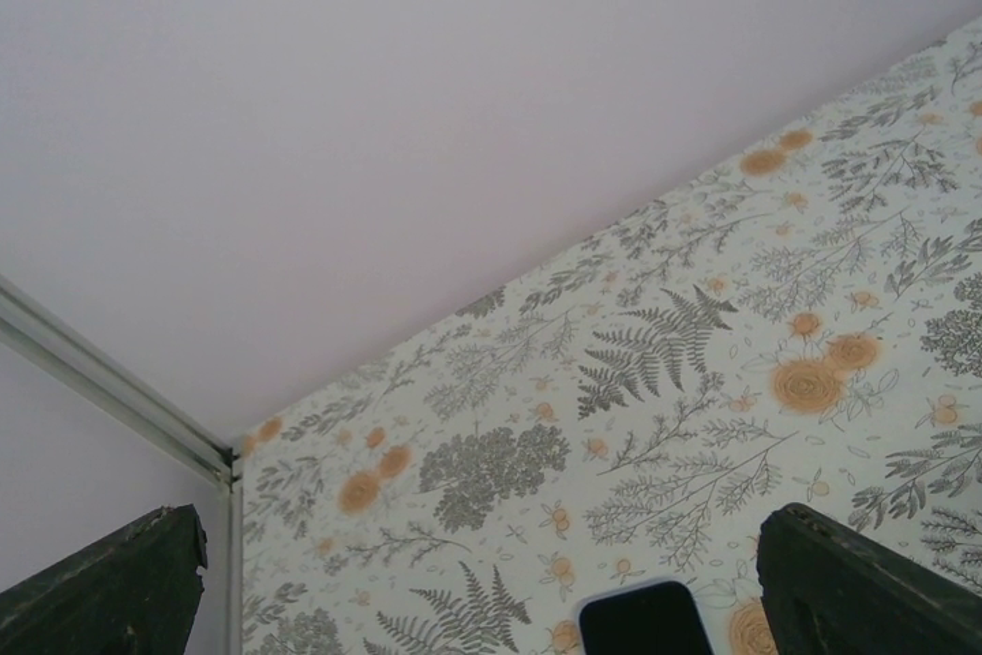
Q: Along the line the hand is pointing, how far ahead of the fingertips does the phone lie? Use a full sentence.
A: The fingertips would draw even with the phone after a forward move of 17.6cm.
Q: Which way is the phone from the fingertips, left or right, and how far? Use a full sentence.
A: The off-center distance of the phone from the gripper centerline is 10.0cm to the right.
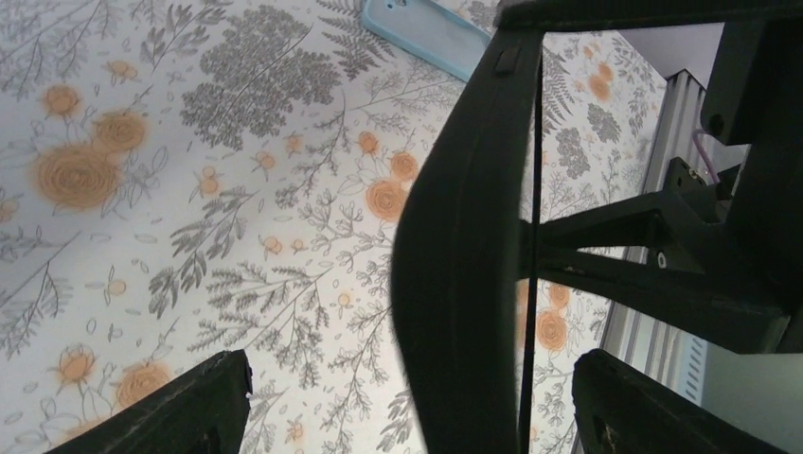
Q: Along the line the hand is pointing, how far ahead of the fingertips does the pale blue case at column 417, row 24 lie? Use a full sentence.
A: The fingertips would draw even with the pale blue case after a forward move of 41.8cm.
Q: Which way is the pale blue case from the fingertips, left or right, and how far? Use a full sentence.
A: The off-center distance of the pale blue case from the gripper centerline is 0.7cm to the right.
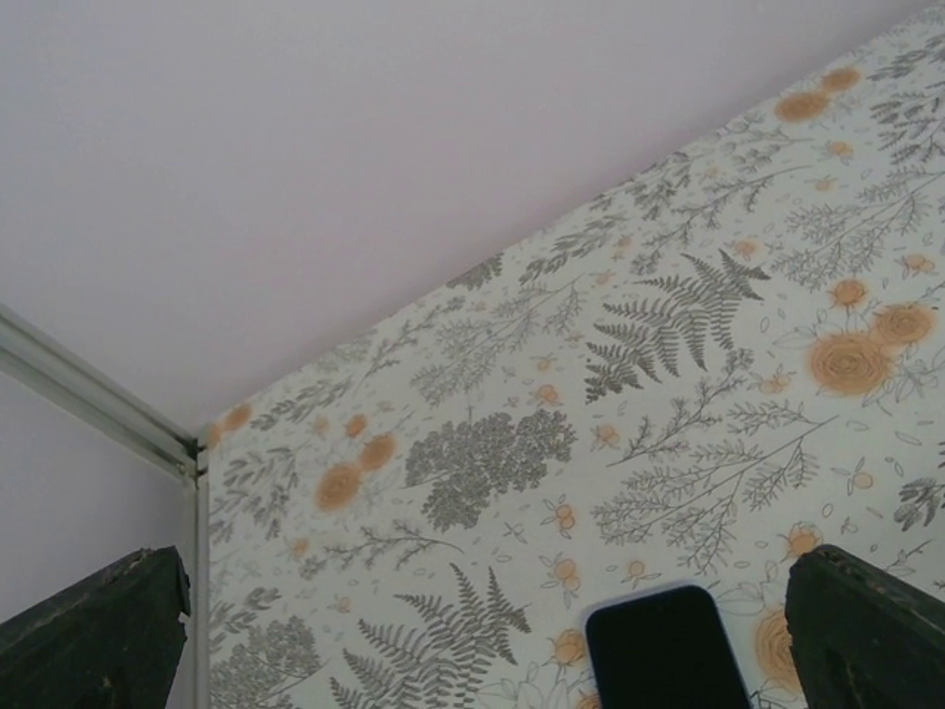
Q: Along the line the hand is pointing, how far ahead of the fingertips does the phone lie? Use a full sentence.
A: The fingertips would draw even with the phone after a forward move of 16.2cm.
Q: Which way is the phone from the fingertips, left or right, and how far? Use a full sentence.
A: The off-center distance of the phone from the gripper centerline is 9.5cm to the right.
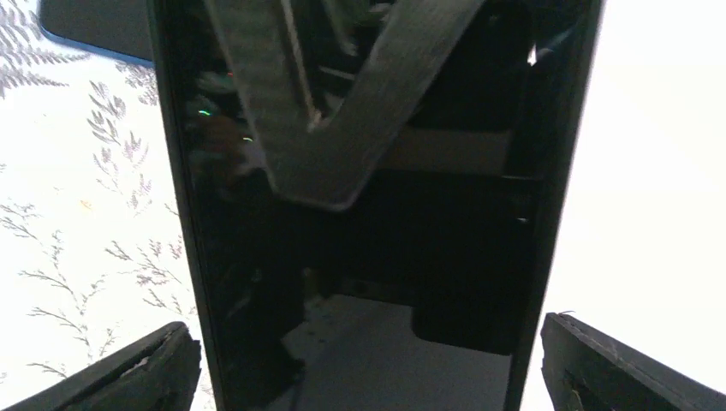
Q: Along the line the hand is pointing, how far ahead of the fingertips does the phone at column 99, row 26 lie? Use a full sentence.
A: The fingertips would draw even with the phone at column 99, row 26 after a forward move of 21.9cm.
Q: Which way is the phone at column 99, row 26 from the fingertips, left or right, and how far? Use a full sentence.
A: The off-center distance of the phone at column 99, row 26 from the gripper centerline is 20.1cm to the left.
